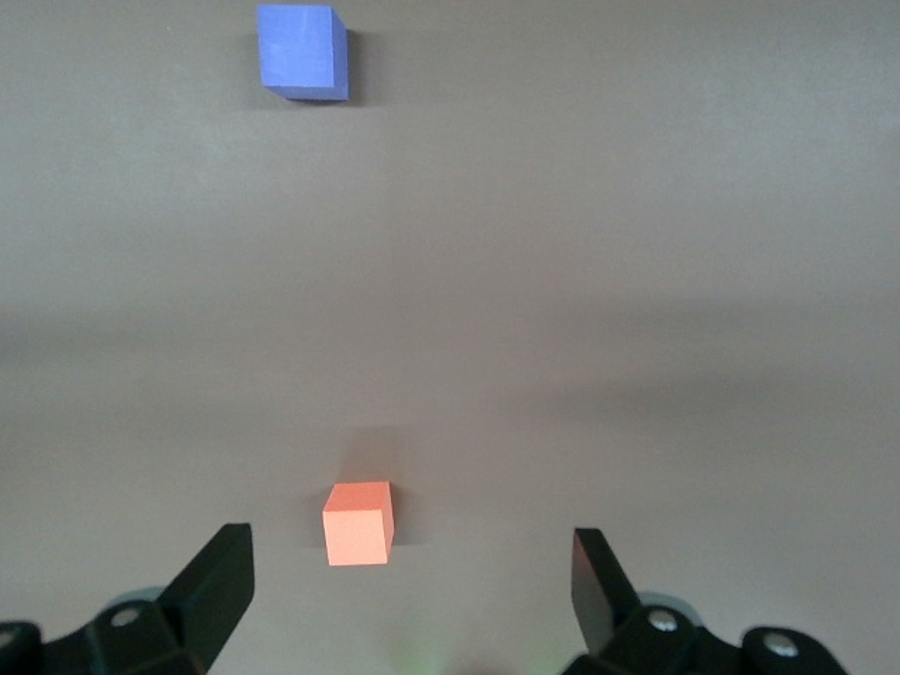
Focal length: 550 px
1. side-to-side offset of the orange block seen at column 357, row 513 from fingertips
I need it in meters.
left by 0.082
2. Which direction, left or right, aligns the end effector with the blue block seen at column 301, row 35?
left
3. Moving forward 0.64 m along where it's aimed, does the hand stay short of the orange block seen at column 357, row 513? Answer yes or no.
No.
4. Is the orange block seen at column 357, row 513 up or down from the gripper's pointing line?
down
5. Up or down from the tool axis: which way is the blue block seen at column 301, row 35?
up
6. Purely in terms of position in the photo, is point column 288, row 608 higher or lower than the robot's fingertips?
Lower.
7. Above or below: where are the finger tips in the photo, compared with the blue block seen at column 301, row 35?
Below.
